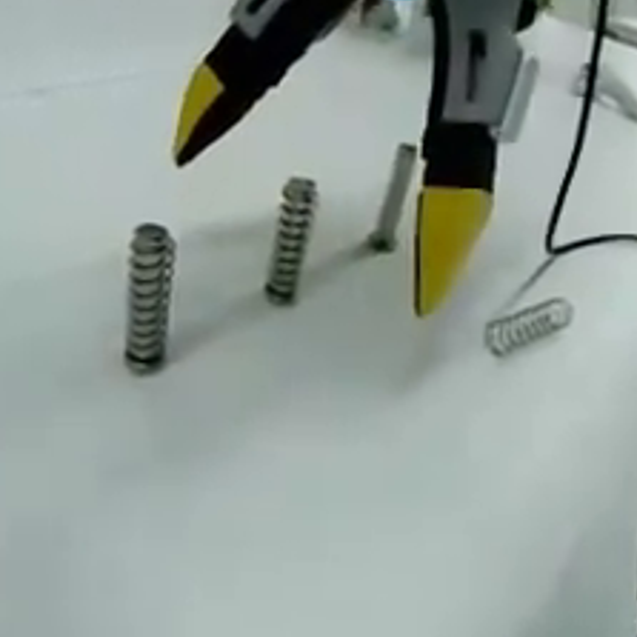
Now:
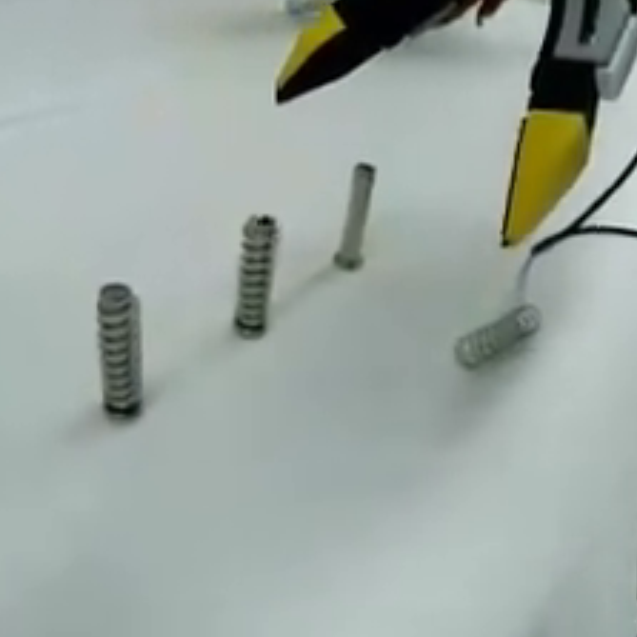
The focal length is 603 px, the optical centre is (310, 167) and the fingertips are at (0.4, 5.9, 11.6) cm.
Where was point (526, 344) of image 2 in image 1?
[555, 337]
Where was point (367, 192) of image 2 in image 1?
[406, 173]
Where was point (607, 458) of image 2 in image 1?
[620, 461]
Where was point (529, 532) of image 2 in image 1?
[545, 523]
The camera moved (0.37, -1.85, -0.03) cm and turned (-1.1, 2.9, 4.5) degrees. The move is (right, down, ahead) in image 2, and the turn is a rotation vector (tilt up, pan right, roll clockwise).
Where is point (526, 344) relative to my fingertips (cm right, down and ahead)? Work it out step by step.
Same point in image 1: (555, 337)
Lens distortion: large, but it has little effect on this depth
With the camera's turn undone = (555, 337) rotated by (1.1, -2.9, -4.5) degrees = (531, 303)
Shift in y = 303 - 344 = -41 px
Pixels from centre = 303 - 167 = 136 px
Depth = (focal length * move down - pixels from centre * move ahead) / shift = (603 * (-1.85) - 136 * (-0.03)) / (-41) = (-1115.55 - (-4.08)) / (-41) = -1111.47 / (-41) = 27.1 cm
Right of the camera ≈ 10.5 cm
Down from the camera ≈ 8.6 cm
From the fingertips = (right, down, depth) - fingertips = (10.5, 8.6, 27.1) - (0.4, 5.9, 11.6) = (10.1, 2.7, 15.5) cm
If I closed now, would that point be between the fingertips? no
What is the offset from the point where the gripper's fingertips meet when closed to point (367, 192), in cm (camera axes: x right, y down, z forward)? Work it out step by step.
Same point in image 1: (406, 173)
Lens distortion: small
With the camera's turn undone = (406, 173) rotated by (1.1, -2.9, -4.5) degrees = (375, 155)
Shift in y = 155 - 192 = -37 px
Pixels from centre = 155 - 167 = -12 px
Depth = (focal length * move down - pixels from centre * move ahead) / shift = (603 * (-1.85) - (-12) * (-0.03)) / (-37) = (-1115.55 - 0.36) / (-37) = -1115.91 / (-37) = 30.2 cm
Right of the camera = (x - centre x) * depth / focal length = (367 - 310) * 30.2 / 603 = 2.9 cm
Down from the camera = (y - centre y) * depth / focal length = (192 - 167) * 30.2 / 603 = 1.3 cm
From the fingertips = (right, down, depth) - fingertips = (2.9, 1.3, 30.2) - (0.4, 5.9, 11.6) = (2.5, -4.6, 18.6) cm
If I closed now, would that point be between the fingertips? no
